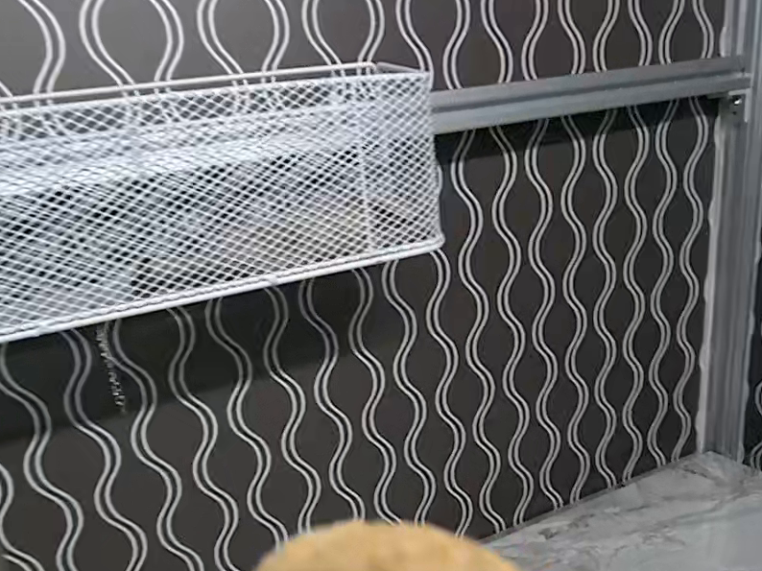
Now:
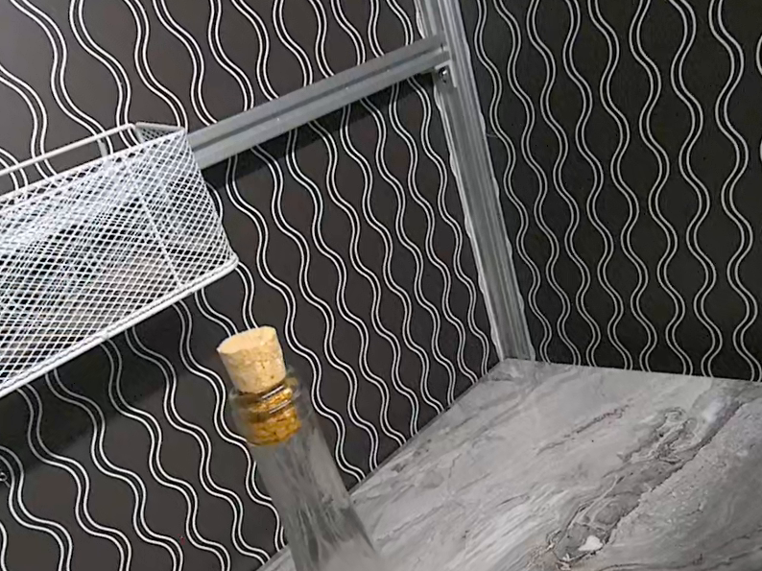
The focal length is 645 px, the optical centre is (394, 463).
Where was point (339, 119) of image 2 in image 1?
[597, 123]
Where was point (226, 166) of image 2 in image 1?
[459, 139]
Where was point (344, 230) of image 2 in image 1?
[565, 248]
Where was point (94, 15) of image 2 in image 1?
out of view
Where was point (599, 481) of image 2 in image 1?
out of view
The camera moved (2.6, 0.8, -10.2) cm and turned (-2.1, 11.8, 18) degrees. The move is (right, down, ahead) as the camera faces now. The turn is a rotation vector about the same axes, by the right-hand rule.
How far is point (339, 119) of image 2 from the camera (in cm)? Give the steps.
Same point in image 1: (597, 123)
Lens distortion: small, but non-square pixels can throw off triangulation
Depth: about 75.6 cm
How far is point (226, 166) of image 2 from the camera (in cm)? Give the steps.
Same point in image 1: (459, 139)
Lens distortion: small, but non-square pixels can throw off triangulation
Depth: about 67.5 cm
